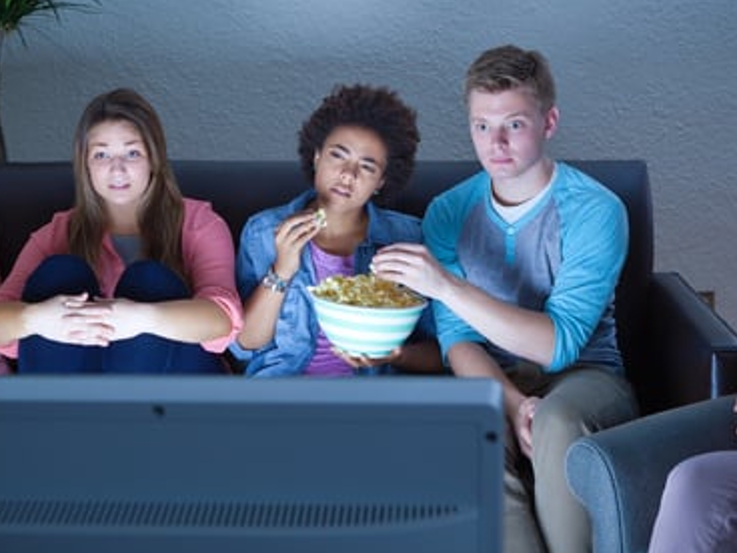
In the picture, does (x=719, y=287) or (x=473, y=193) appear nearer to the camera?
(x=473, y=193)

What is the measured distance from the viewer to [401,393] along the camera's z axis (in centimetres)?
64

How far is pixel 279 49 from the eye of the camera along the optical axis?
366cm

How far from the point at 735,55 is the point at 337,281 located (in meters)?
2.07

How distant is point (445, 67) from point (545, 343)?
5.22 ft

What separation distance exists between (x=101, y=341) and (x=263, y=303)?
374 mm

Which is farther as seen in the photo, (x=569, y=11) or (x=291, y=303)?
(x=569, y=11)

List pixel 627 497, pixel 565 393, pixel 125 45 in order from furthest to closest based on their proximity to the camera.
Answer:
1. pixel 125 45
2. pixel 565 393
3. pixel 627 497

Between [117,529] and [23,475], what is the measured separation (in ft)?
0.19

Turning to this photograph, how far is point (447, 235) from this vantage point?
2531 mm

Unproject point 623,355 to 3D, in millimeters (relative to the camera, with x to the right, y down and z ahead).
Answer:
(573, 178, 2734)

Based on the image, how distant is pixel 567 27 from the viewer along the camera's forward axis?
12.1ft

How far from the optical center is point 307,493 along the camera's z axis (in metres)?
0.64

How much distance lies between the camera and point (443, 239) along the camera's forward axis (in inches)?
99.5

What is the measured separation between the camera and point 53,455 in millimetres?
640

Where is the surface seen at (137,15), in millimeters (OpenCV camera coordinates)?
(-698, -789, 3610)

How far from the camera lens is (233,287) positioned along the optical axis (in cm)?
242

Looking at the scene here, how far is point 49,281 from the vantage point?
2.25m

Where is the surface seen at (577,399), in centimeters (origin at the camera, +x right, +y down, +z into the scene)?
(38, 22, 219)

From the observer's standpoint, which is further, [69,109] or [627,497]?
[69,109]

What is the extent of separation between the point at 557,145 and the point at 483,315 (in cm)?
165

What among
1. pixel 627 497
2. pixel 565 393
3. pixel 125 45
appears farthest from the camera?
pixel 125 45

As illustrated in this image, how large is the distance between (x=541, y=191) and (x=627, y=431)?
0.66 metres
